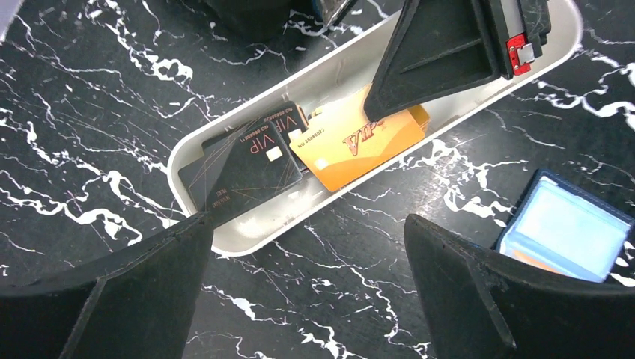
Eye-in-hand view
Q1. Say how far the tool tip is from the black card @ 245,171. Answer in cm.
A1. 12.0 cm.

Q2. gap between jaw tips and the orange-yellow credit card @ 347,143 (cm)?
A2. 10.9 cm.

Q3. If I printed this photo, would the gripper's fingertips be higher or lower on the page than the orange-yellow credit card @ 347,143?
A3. Lower.

